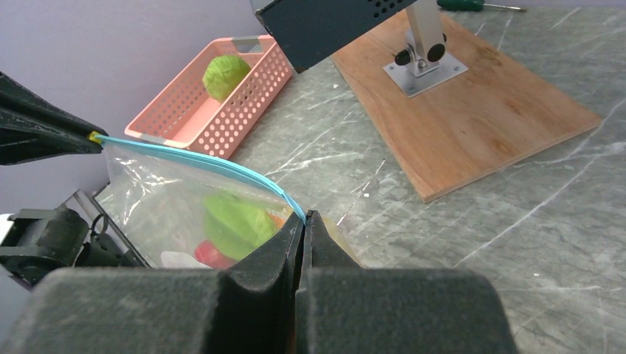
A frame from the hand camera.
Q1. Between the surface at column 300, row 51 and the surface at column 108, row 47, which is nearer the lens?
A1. the surface at column 300, row 51

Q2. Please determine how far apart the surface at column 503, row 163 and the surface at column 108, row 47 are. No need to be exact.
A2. 74 cm

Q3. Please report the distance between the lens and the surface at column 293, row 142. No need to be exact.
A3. 54 cm

